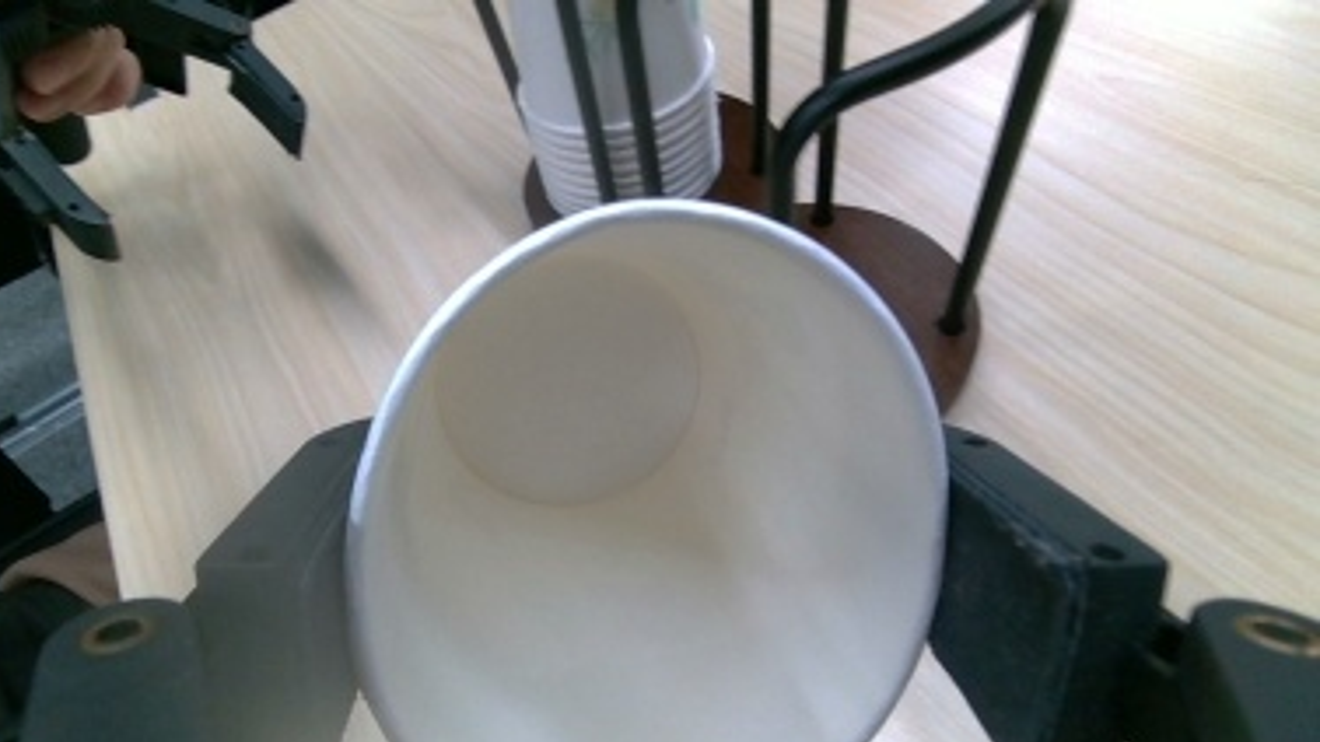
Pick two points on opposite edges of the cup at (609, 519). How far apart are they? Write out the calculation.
Real size ≈ 6.3 cm
Edge pixels: (348, 519), (943, 519)
Size in pixels = 943 − 348 = 595 px
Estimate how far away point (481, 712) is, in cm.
8.9
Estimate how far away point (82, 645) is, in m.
0.061
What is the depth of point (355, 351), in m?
0.304
